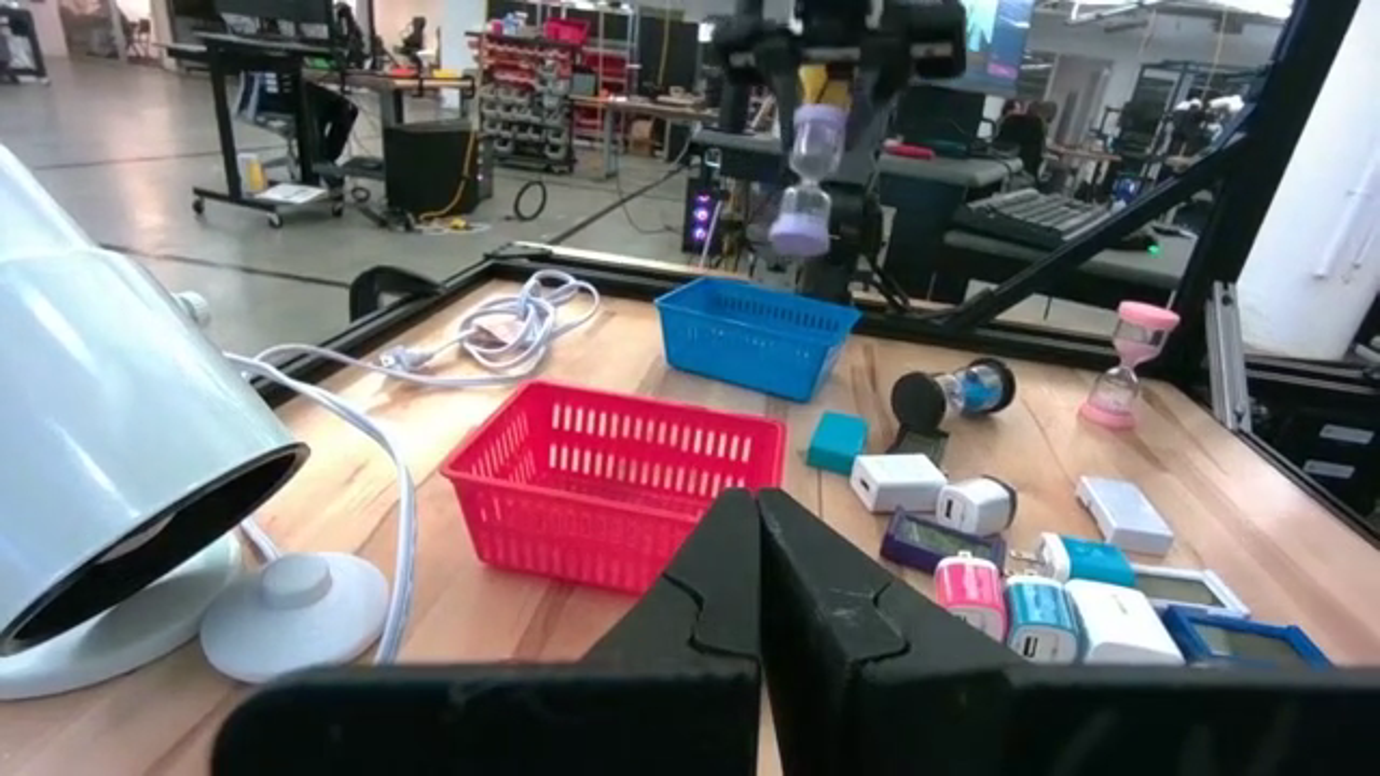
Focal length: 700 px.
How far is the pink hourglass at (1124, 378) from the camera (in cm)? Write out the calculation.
Physical size: about 10.3 cm
Endpoints: (1107, 425), (1151, 307)
Size in pixels = sqrt((1151 - 1107)^2 + (425 - 307)^2) = 126 px
Distance from the camera = focal length * physical size / size in pixels = 700 * 10.3 / 126 = 57.2 cm
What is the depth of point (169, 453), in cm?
22.0
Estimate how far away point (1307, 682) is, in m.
0.04
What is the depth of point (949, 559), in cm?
33.9
